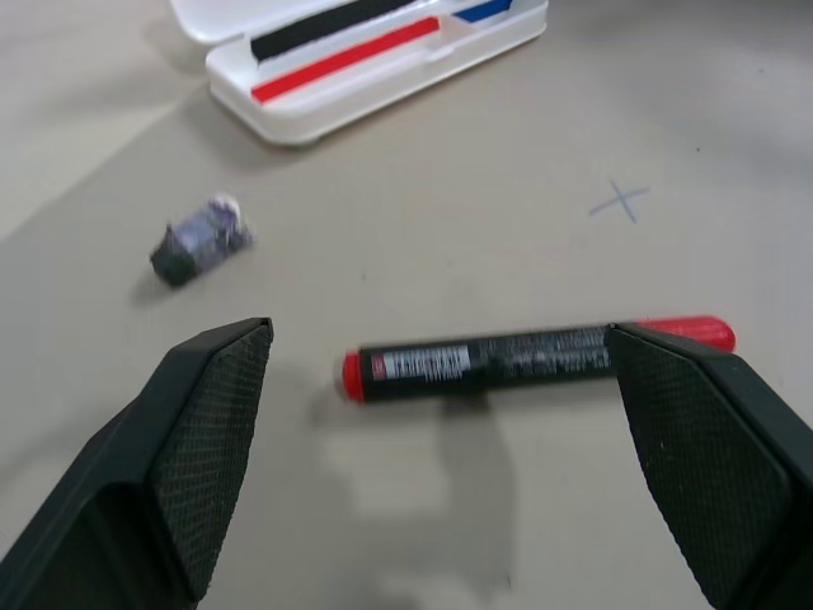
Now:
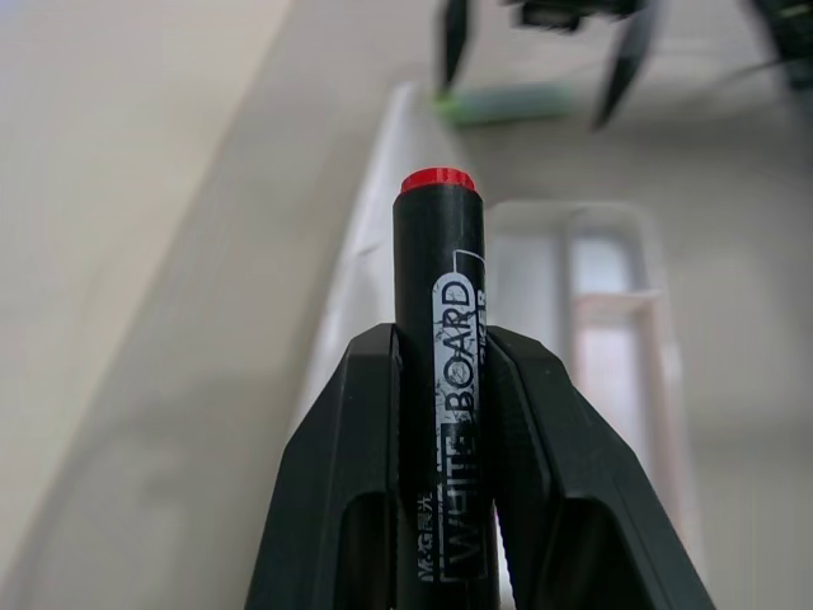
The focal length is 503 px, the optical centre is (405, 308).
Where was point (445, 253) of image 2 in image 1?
moved
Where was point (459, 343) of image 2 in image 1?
moved
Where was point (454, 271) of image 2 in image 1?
moved
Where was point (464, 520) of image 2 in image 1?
moved
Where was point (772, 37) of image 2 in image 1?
out of view
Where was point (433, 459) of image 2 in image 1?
moved
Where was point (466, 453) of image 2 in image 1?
moved
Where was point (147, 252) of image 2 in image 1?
out of view
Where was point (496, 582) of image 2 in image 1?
on the gripper
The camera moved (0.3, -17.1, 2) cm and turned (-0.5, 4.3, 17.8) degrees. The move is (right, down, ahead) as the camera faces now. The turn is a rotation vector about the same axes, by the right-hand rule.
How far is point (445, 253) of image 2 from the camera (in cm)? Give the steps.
Same point in image 1: it moved, so can't triangulate
Estimated depth: about 9.0 cm
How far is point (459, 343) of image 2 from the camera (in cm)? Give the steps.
Same point in image 1: it moved, so can't triangulate
Estimated depth: about 8.5 cm
